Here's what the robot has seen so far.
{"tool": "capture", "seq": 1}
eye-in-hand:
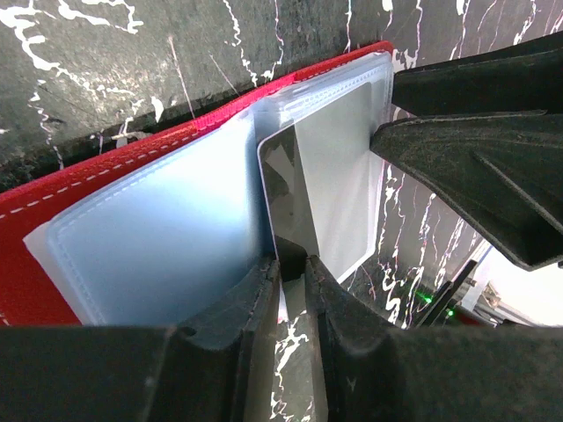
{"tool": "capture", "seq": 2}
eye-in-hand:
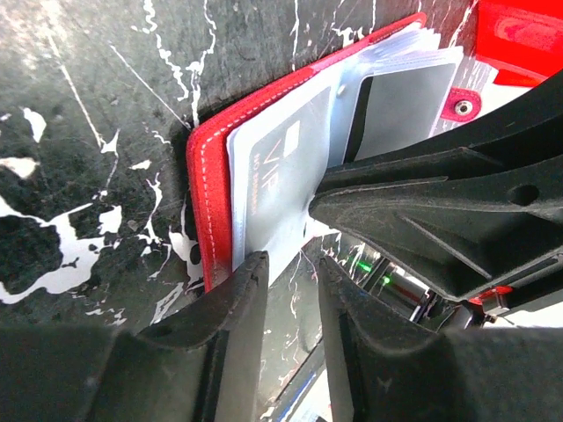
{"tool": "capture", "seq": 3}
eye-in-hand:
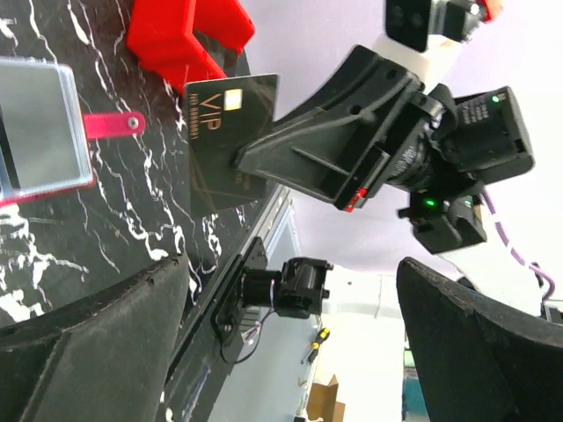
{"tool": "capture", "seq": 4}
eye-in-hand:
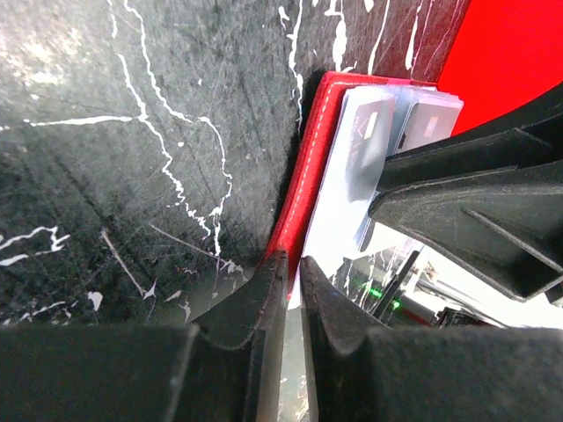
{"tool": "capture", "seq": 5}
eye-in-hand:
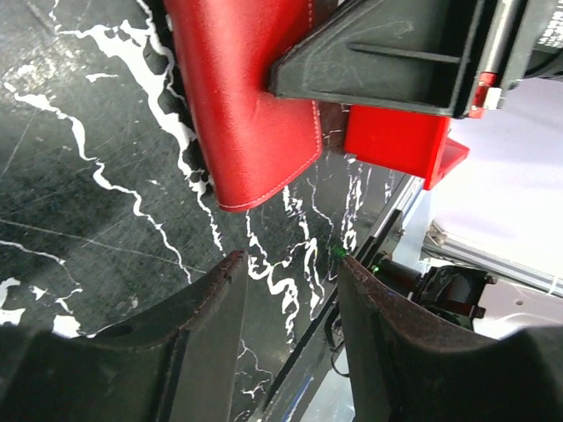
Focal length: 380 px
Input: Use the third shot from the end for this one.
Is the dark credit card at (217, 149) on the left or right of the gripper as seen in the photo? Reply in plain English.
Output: Going by the photo, left.
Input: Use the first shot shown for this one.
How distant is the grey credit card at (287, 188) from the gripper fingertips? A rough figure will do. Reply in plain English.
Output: About 38 mm straight-line.
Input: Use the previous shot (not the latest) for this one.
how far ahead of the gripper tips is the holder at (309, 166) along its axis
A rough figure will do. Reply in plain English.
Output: Around 16 mm to go.
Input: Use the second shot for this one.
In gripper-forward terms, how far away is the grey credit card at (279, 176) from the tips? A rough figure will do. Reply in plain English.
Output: Estimated 15 mm.
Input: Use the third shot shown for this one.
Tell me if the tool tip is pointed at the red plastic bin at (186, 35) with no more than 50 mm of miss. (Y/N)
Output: N
